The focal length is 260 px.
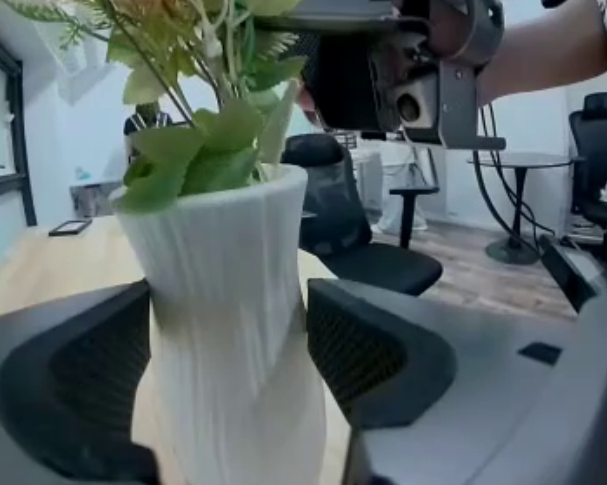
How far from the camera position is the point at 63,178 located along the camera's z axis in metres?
1.37

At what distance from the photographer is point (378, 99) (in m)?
0.16

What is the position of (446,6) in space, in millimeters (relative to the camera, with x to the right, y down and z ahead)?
(88, -117, 104)

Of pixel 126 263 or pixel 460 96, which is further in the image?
pixel 126 263

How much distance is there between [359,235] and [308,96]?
1.29 m

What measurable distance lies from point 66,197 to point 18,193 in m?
0.42

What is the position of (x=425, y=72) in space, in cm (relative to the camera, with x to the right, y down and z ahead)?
(7.6, -9.1, 13.0)

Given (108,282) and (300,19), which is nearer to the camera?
(300,19)

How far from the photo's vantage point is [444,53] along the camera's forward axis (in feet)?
0.39

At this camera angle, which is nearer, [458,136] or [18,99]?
[458,136]

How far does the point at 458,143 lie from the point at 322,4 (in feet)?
0.35

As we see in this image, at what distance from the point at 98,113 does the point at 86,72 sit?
495mm

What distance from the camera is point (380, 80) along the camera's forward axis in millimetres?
153

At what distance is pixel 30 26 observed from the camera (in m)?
0.55

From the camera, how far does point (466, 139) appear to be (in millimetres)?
143

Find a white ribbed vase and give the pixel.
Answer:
[225,414]

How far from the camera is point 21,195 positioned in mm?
1154

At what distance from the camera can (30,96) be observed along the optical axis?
0.96m
